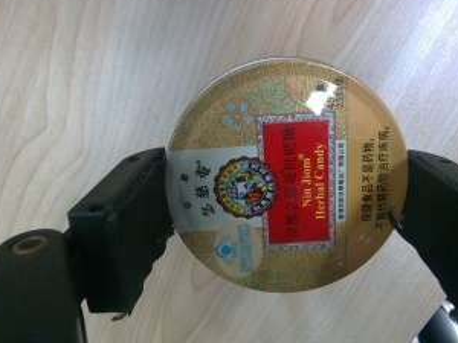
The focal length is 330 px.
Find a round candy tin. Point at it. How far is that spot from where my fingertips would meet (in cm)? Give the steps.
Where the fingertips would meet: pixel (281, 182), depth ≈ 11.4 cm
Round candy tin: pixel (286, 171), depth ≈ 8.9 cm
Forward = object depth - fingertip depth = 8.9 - 11.4 = -2.5 cm
Right of the fingertips ≈ -0.1 cm
Down from the fingertips ≈ -0.4 cm
Straight-line distance = sqrt(forward^2 + right^2 + down^2) = sqrt((-2.5)^2 + (-0.1)^2 + (-0.4)^2) = 2.5 cm
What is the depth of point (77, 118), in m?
0.186
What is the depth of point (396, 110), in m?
0.166
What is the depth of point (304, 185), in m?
0.090
